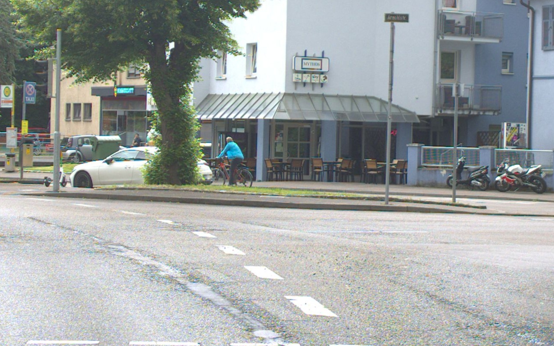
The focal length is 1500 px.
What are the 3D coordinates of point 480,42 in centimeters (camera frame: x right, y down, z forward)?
(814, -519, 5986)

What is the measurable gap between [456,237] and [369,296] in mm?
10074

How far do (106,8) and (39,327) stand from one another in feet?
88.5

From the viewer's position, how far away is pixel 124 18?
125 ft

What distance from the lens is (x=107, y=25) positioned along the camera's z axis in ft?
124

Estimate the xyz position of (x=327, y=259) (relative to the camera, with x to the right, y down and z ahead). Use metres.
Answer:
(0.61, 1.05, 18.29)

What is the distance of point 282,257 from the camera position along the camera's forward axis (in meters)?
18.5

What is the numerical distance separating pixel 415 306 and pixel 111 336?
349 cm

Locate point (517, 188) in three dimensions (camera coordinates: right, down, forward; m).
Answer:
(7.93, 0.52, 49.33)

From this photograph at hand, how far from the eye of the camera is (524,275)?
56.8ft

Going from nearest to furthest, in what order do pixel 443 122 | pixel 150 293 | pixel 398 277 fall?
pixel 150 293 < pixel 398 277 < pixel 443 122

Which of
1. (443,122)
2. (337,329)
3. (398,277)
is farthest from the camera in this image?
(443,122)

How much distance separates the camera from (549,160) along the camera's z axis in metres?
54.5

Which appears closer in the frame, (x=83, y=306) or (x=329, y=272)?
(x=83, y=306)

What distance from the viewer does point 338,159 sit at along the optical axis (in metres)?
57.3

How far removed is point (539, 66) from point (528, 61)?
2.17ft

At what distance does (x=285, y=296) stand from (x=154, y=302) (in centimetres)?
141

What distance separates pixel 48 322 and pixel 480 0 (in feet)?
165

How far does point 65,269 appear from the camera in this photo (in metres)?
16.0

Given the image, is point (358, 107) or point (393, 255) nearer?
point (393, 255)

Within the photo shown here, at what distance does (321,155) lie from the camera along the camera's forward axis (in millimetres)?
61089

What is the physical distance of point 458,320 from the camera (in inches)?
490

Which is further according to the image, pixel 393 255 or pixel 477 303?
pixel 393 255
